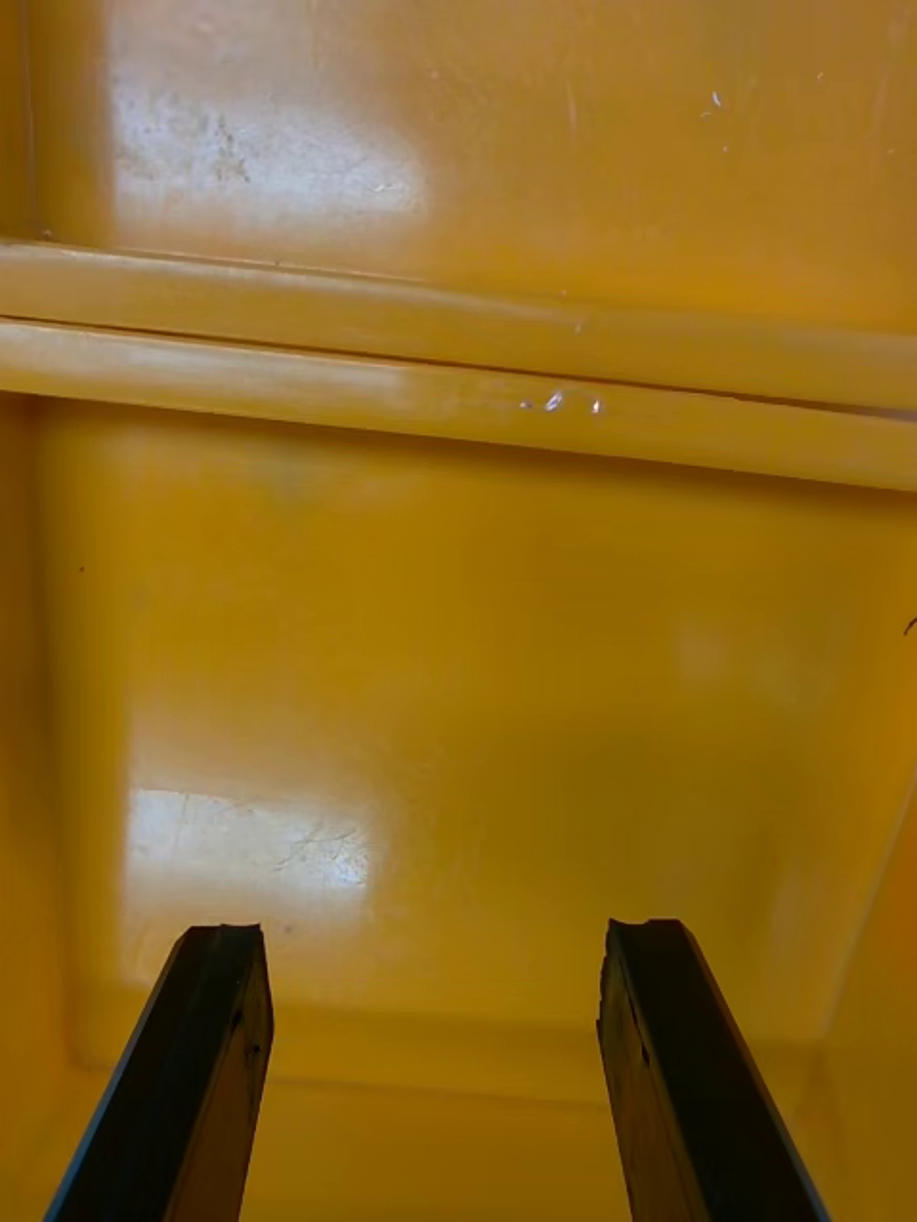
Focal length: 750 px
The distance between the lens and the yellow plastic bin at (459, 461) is 23 centimeters.
